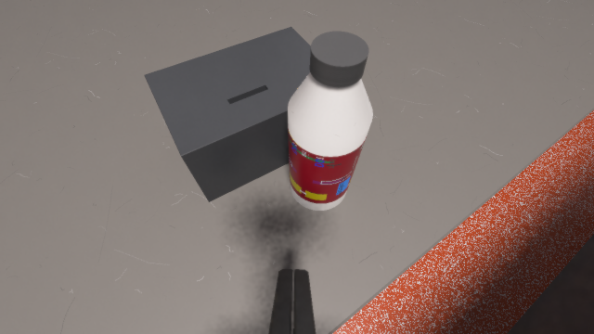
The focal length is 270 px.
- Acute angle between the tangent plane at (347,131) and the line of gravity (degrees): 27
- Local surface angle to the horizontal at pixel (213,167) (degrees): 90
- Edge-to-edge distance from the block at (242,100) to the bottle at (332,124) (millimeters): 7
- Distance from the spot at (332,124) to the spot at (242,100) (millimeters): 92
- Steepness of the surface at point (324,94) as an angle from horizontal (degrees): 63
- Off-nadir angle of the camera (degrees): 32
